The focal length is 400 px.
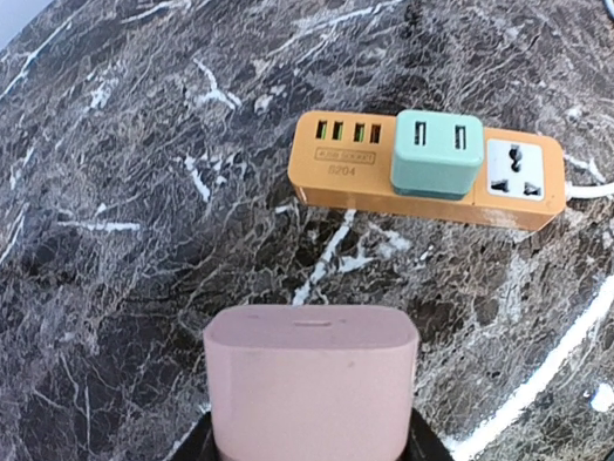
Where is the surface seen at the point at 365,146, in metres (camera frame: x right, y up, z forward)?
(0.032, 0.047, 0.219)

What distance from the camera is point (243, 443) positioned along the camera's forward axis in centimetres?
7.0

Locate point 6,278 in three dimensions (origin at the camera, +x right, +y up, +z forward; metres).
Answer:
(-0.258, -0.043, 0.277)

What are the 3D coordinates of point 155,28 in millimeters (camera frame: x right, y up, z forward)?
(-141, 186, 323)

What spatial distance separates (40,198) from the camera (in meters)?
0.292

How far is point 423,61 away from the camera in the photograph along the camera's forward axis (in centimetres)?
26.4

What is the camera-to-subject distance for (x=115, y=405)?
0.762 ft

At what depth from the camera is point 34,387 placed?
0.246 meters

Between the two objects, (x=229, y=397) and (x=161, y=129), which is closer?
(x=229, y=397)

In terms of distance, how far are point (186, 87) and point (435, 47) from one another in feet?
0.634

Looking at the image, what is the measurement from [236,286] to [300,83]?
0.148 metres

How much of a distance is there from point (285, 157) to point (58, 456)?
278 mm

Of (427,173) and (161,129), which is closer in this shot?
(427,173)

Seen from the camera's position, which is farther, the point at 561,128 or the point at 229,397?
the point at 561,128

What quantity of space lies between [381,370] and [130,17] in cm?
40.7

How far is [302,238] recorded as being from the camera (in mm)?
243

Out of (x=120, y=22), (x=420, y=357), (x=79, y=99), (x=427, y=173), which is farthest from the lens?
(x=120, y=22)

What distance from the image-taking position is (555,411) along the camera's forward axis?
18.6 cm

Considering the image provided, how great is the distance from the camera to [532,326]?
20.3 centimetres

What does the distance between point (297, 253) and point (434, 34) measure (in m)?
0.193

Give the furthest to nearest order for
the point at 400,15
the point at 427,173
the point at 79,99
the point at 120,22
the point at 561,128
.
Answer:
the point at 120,22
the point at 79,99
the point at 400,15
the point at 561,128
the point at 427,173

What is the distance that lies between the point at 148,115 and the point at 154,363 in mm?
187

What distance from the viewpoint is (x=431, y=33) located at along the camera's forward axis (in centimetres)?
27.0
